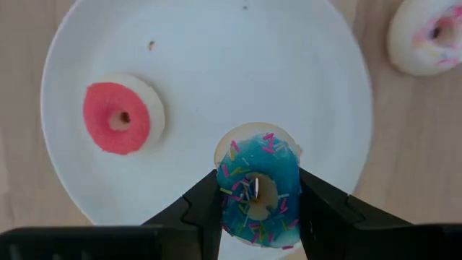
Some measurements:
**Question:** To wedge a folded napkin into the gap between the small red-iced donut at pixel (123, 116) and the small blue-iced donut at pixel (259, 193), which side of the small red-iced donut at pixel (123, 116) should it go against, from the camera's view: left or right? Return JSON.
**Answer:** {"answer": "right"}

**Question:** In the camera's image, would moving the small red-iced donut at pixel (123, 116) straight to the left head it toward the small blue-iced donut at pixel (259, 193)? Return JSON.
**Answer:** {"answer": "no"}

